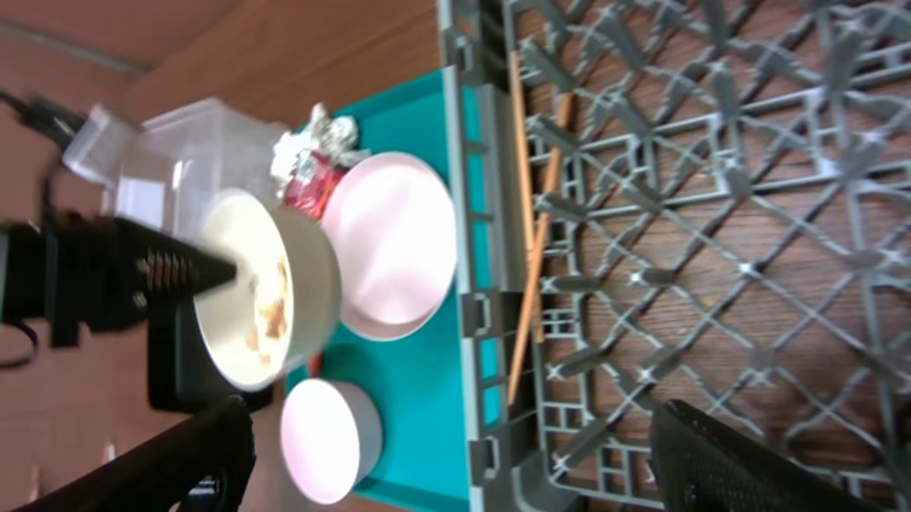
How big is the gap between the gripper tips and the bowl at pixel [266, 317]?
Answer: The fingertips are 25.9 cm from the bowl at pixel [266, 317].
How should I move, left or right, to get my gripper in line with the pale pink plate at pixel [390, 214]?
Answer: I'd say left.
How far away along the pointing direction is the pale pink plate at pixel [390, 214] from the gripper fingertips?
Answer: 38.3 cm or so.
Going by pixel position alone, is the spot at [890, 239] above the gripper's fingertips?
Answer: Yes.
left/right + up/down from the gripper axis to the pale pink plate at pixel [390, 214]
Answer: In the gripper's frame, pointing the fingers straight at the pale pink plate at pixel [390, 214] calls for a shift of 6.6 cm to the left and 9.1 cm down.
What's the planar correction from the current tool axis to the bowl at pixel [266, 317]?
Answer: To line the gripper up with the bowl at pixel [266, 317] in its own frame, it should move 12.9 cm to the left and 10.2 cm down.
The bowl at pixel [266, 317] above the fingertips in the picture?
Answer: Yes.
